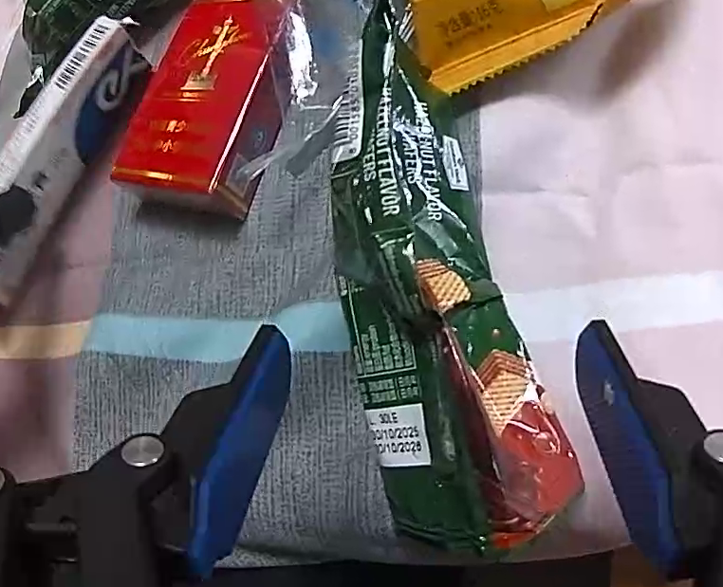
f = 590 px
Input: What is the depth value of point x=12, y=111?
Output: That's 0.282 metres.
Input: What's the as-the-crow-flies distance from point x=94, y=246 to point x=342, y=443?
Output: Around 0.136 metres, point to point.
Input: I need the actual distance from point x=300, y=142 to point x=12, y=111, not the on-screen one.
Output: That's roughly 0.201 metres.
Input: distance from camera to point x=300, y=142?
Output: Point x=300, y=142 sits about 0.206 metres away.
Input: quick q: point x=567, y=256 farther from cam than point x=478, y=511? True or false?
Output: true
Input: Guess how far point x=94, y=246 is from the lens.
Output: Depth: 0.229 metres.
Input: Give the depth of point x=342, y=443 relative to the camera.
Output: I'd say 0.172 metres.
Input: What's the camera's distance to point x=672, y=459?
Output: Estimated at 0.070 metres.
